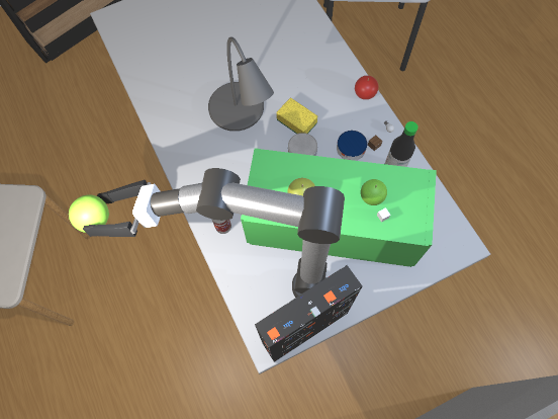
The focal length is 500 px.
farther of the bottle located at column 402, row 147 and the box located at column 308, row 313: bottle
the spot at column 362, row 137 distance from lens (m): 1.44
nearest pick (the spot at column 355, row 245, the spot at column 199, row 192): spot at column 199, row 192
the can located at column 352, row 145 distance from lens (m): 1.43
camera-to-spot at column 338, row 152 distance (m): 1.45
the bottle located at column 402, row 147 distance from the can located at column 352, row 145 (m): 0.19
